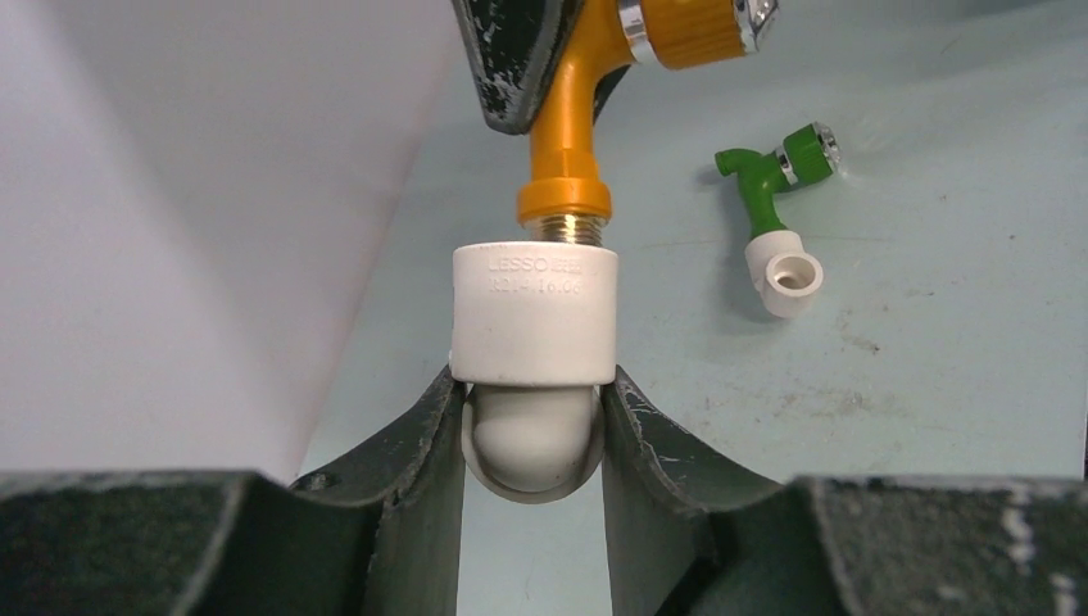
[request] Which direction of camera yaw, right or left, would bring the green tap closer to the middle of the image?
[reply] Right.
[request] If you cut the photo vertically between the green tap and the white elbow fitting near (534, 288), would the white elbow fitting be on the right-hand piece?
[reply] No.
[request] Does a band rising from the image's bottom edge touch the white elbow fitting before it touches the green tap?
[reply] Yes.
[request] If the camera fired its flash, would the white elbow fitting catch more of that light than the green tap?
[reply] Yes.
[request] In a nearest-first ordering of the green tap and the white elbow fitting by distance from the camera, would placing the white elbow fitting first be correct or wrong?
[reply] Correct.
